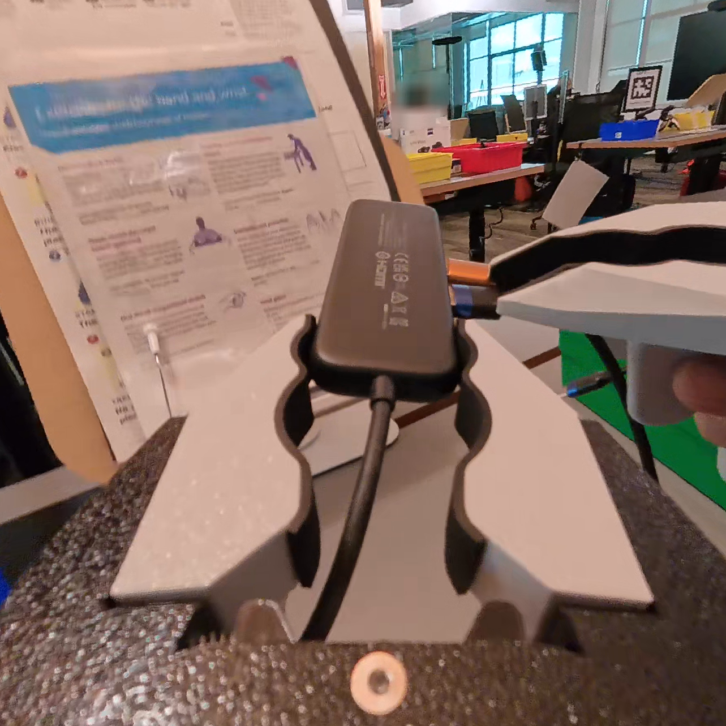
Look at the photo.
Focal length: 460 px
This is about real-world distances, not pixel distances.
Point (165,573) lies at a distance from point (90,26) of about 43.7cm.
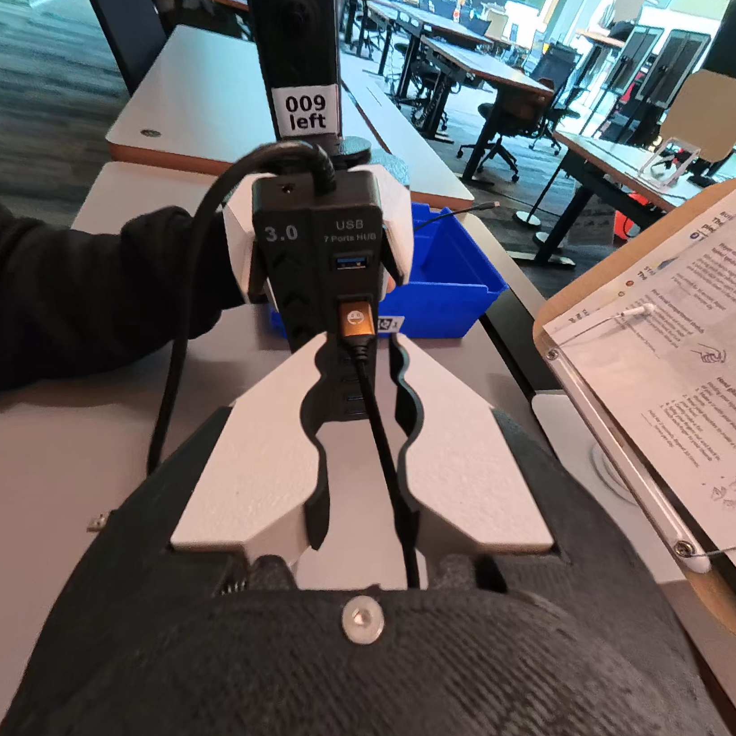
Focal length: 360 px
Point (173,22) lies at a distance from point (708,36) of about 297.2cm.
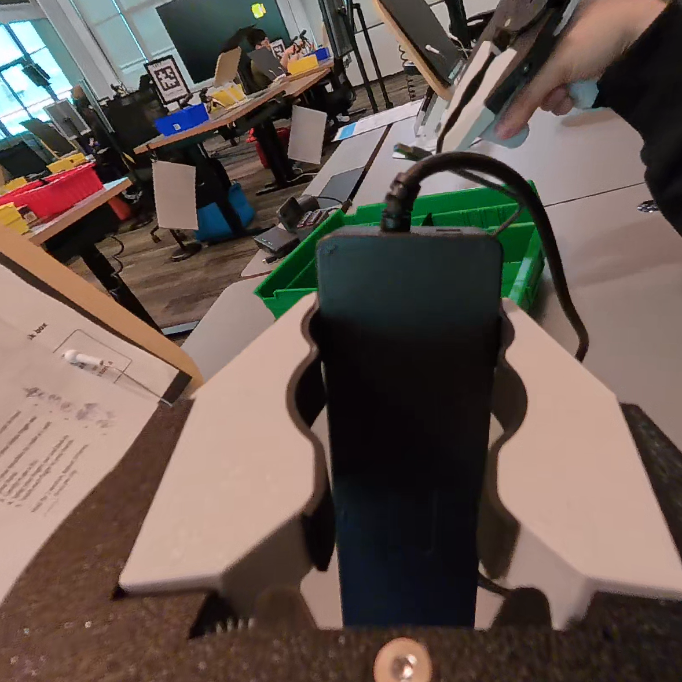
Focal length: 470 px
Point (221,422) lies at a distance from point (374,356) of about 4.4cm.
